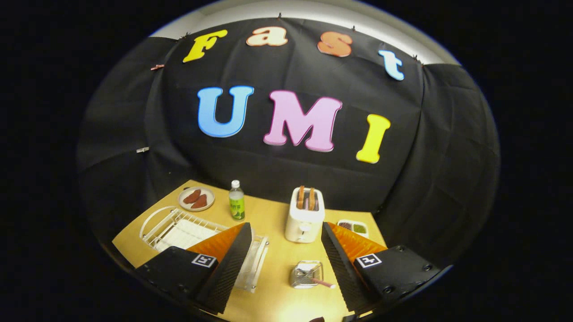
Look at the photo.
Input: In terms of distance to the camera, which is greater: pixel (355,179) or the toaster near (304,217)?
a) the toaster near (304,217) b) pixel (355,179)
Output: b) pixel (355,179)
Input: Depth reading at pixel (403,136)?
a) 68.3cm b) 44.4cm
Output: a) 68.3cm
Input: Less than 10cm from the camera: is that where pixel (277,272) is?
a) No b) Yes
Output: a) No
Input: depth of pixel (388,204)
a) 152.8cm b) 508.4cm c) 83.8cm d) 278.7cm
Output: c) 83.8cm
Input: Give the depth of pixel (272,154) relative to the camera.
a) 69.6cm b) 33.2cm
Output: a) 69.6cm
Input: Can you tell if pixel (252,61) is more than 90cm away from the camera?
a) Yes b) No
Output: b) No
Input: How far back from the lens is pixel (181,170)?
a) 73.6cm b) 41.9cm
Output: a) 73.6cm
